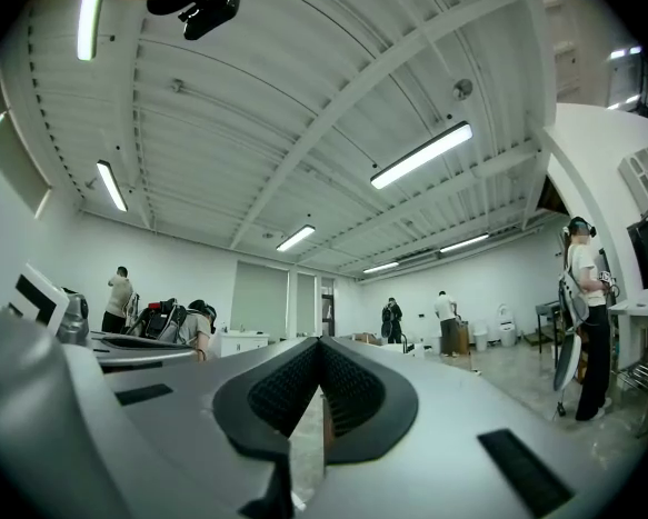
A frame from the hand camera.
For the surface at (212, 253) and the surface at (188, 297), whose distance to the camera is larger? Answer: surface at (212, 253)
For the surface at (290, 330) and the surface at (275, 178), whose distance to the camera is larger? Answer: surface at (290, 330)
For the surface at (236, 349) and the surface at (396, 285), whose distance to the camera is larger? Answer: surface at (396, 285)
Find the distance between the surface at (380, 206) and the camera. Give it in meters. Answer: 2.70
